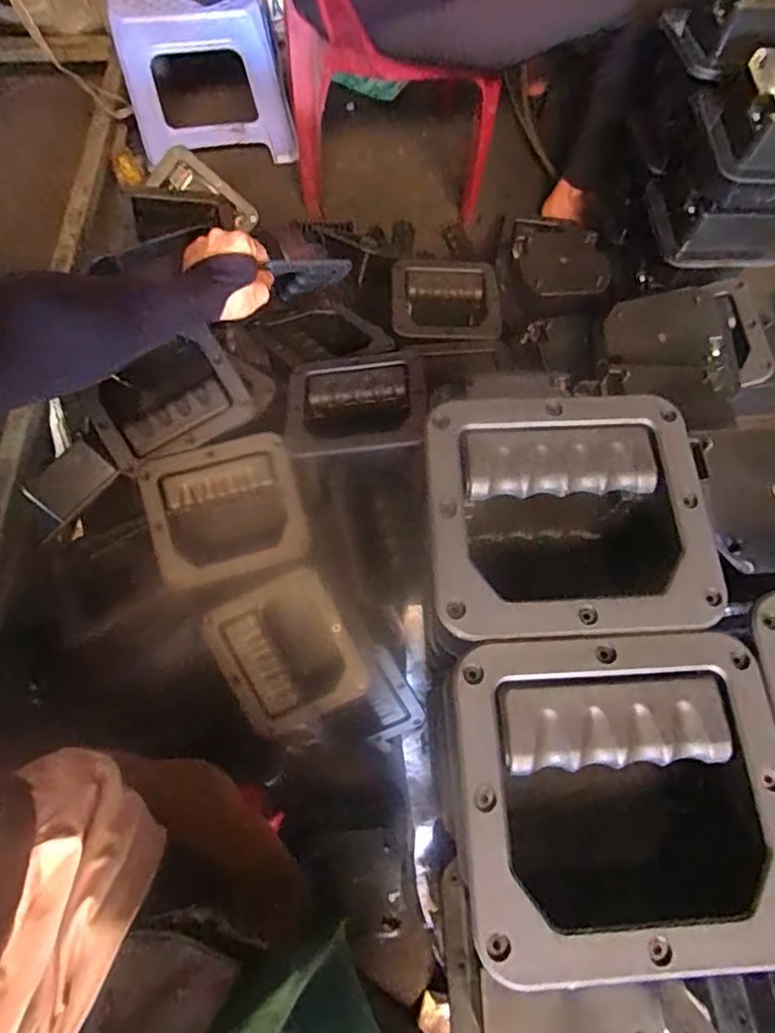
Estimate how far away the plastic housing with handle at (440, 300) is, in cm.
83.9
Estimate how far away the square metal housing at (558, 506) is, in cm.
33.7
